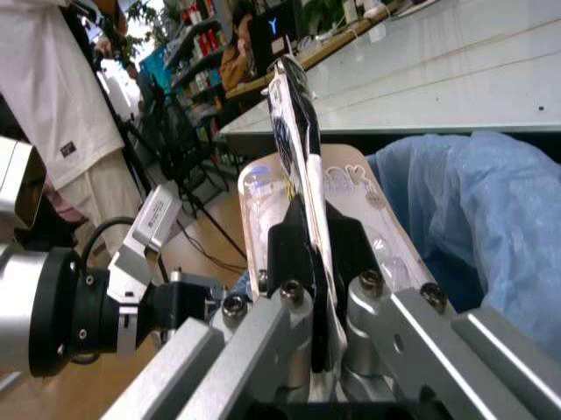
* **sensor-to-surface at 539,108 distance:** 18 cm
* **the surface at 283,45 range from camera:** 176 cm
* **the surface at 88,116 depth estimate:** 105 cm
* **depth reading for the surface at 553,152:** 17 cm
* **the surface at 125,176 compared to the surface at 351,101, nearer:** the surface at 351,101
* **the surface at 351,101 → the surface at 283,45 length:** 152 cm
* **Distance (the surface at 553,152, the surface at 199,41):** 295 cm
